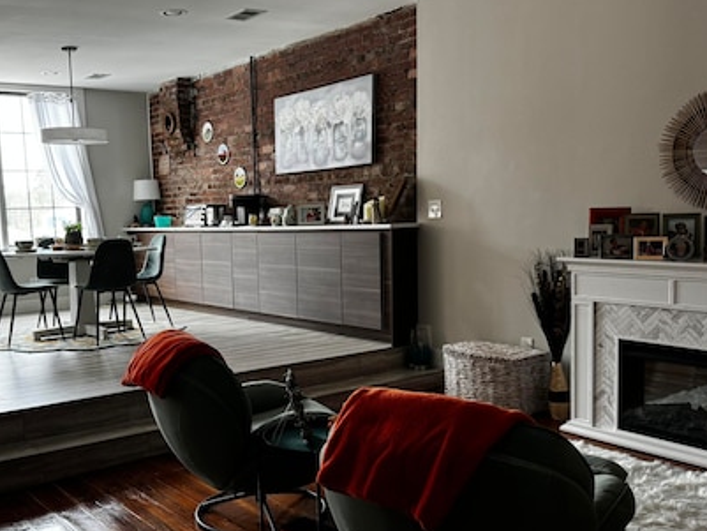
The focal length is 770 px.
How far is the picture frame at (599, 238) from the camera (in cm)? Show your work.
Edges: (601, 222), (601, 257)
Real span ≈ 19.6 cm
Span in the image = 257 − 222 = 35 px
Distance = focal length × real span / span in the image = 770 × 19.6 / 35 = 431.2 cm
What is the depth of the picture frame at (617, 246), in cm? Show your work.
Edges: (600, 246), (633, 246)
Real span ≈ 18.3 cm
Span in the image = 633 − 600 = 33 px
Distance = focal length × real span / span in the image = 770 × 18.3 / 33 = 427.0 cm
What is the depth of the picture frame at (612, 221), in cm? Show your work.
Edges: (588, 213), (631, 213)
Real span ≈ 24.2 cm
Span in the image = 631 − 588 = 43 px
Distance = focal length × real span / span in the image = 770 × 24.2 / 43 = 433.3 cm
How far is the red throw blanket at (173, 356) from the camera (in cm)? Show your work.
Edges: (122, 385), (205, 342)
Real span ≈ 35.1 cm
Span in the image = √((205 − 122)² + (385 − 342)²) = 93 px
Distance = focal length × real span / span in the image = 770 × 35.1 / 93 = 290.6 cm
